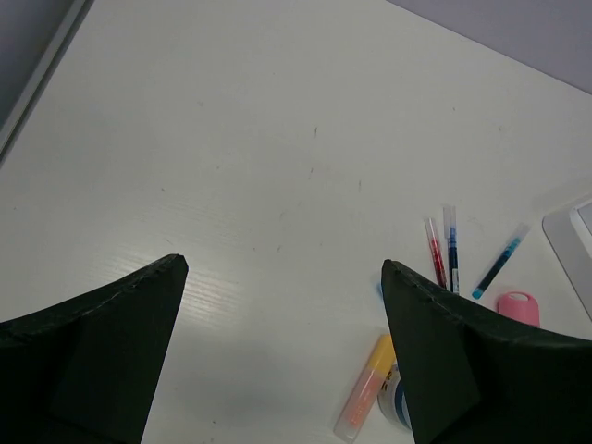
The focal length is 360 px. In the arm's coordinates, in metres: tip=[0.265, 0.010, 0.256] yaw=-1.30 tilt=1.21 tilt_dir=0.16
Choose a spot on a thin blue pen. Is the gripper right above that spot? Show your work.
Thin blue pen: at (449, 210)
Where the gripper would land: (225, 311)
Error right in the picture: about 0.282 m
Error up in the picture: about 0.138 m
Picture right, in the arm's axes = (cos(yaw), sin(yaw)) = (cos(-1.30), sin(-1.30)) = (0.267, -0.964)
Picture up, in the arm's axes = (-sin(yaw), cos(yaw)) = (0.964, 0.267)
Move = error right * picture right + error up * picture up = 0.282 * (0.267, -0.964) + 0.138 * (0.964, 0.267) = (0.208, -0.235) m
New position = tip + move = (0.265, 0.010) + (0.208, -0.235) = (0.473, -0.225) m
Distance to move = sqrt(0.208^2 + (-0.235)^2) = 0.314 m
Lined up (within 0.02 m)? 0.314 >= 0.02, so no
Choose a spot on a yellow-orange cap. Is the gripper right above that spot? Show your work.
Yellow-orange cap: at (381, 361)
Where the gripper would land: (225, 311)
Error right in the picture: about 0.167 m
Error up in the picture: about -0.048 m
Picture right, in the arm's axes = (cos(yaw), sin(yaw)) = (cos(-1.30), sin(-1.30)) = (0.267, -0.964)
Picture up, in the arm's axes = (-sin(yaw), cos(yaw)) = (0.964, 0.267)
Move = error right * picture right + error up * picture up = 0.167 * (0.267, -0.964) + (-0.048) * (0.964, 0.267) = (-0.002, -0.174) m
New position = tip + move = (0.265, 0.010) + (-0.002, -0.174) = (0.263, -0.164) m
Distance to move = sqrt((-0.002)^2 + (-0.174)^2) = 0.174 m
Lined up (within 0.02 m)? 0.174 >= 0.02, so no
